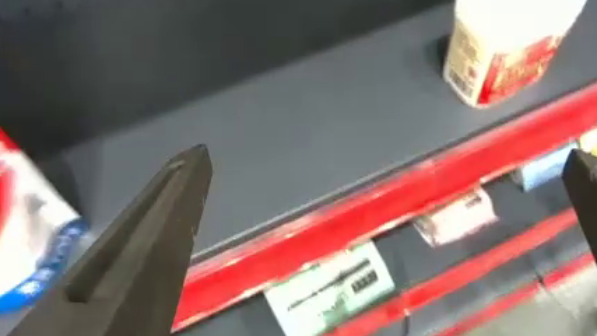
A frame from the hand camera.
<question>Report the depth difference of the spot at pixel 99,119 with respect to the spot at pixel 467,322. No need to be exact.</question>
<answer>around -664 mm</answer>
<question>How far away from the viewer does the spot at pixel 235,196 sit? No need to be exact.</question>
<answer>around 354 mm</answer>
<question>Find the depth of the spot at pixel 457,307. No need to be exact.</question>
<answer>around 1078 mm</answer>
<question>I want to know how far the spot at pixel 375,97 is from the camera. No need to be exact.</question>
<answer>around 388 mm</answer>
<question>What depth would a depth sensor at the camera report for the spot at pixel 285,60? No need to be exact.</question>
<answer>around 420 mm</answer>
